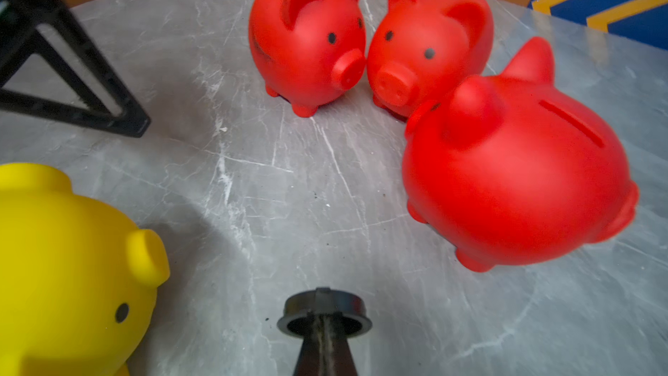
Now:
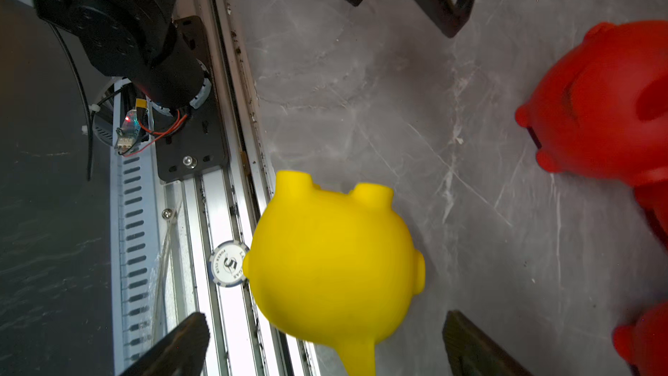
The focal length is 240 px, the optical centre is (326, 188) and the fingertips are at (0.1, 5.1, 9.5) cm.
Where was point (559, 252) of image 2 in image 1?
[340, 170]
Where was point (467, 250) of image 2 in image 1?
[257, 215]
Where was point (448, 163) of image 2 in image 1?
[217, 151]
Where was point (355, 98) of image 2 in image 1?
[101, 142]
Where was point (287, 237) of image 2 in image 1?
out of view
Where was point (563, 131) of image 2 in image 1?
[274, 72]
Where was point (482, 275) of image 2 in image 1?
[279, 230]
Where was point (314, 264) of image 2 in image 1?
out of view
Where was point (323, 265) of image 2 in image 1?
out of view
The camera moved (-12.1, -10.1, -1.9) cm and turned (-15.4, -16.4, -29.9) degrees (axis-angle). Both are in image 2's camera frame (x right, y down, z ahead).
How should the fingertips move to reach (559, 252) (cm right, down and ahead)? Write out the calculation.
Same point in image 1: (340, 170)
Lens distortion: small
Corrected for the turn = (340, 170) rotated by (15.4, 16.4, 29.9) degrees = (438, 131)
Shift in x = 438 - 559 = -121 px
Pixels from centre = 438 - 326 = 112 px
Depth = (focal length * move right - pixels from centre * move ahead) / shift = (240 * (-12.1) - 112 * (-1.9)) / (-121) = (-2904 - (-212.8)) / (-121) = -2691.2 / (-121) = 22.2 cm
Right of the camera: about 21.7 cm
Down from the camera: about 5.6 cm
From the fingertips = (right, down, depth) - fingertips = (21.7, 5.6, 22.2) - (0.1, 5.1, 9.5) = (21.6, 0.5, 12.7) cm
Would closing now pinch that exact spot? no
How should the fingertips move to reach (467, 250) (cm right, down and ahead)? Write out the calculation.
Same point in image 1: (257, 215)
Lens distortion: small
Corrected for the turn = (257, 215) rotated by (15.4, 16.4, 29.9) degrees = (337, 133)
Shift in x = 337 - 467 = -130 px
Pixels from centre = 337 - 326 = 11 px
Depth = (focal length * move right - pixels from centre * move ahead) / shift = (240 * (-12.1) - 11 * (-1.9)) / (-130) = (-2904 - (-20.9)) / (-130) = -2883.1 / (-130) = 22.2 cm
Right of the camera: about 13.1 cm
Down from the camera: about 5.4 cm
From the fingertips = (right, down, depth) - fingertips = (13.1, 5.4, 22.2) - (0.1, 5.1, 9.5) = (13.0, 0.3, 12.7) cm
Would closing now pinch that exact spot? no
